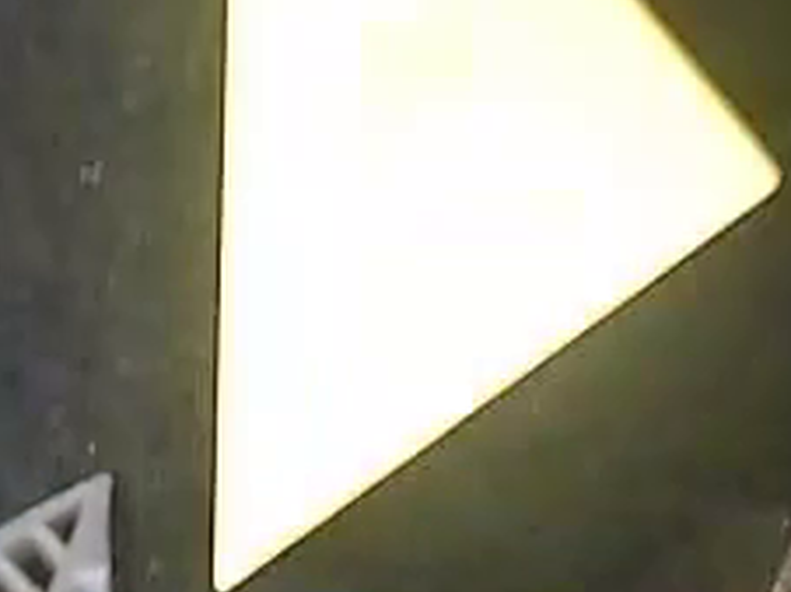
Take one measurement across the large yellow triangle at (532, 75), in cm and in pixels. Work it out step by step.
True span: about 4.0 cm
Edges: (226, 69), (709, 80)
Span in pixels = sqrt((709 - 226)^2 + (80 - 69)^2) = 483 px
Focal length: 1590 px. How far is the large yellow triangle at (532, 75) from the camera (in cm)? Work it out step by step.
Depth = focal length * true span / span in pixels = 1590 * 4.0 / 483 = 13.2 cm
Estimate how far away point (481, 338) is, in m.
0.144
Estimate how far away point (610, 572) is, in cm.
16.0
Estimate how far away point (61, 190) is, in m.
0.140
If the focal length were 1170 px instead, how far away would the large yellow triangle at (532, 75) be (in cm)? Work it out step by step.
Depth = focal length * true span / span in pixels = 1170 * 4.0 / 483 = 9.7 cm
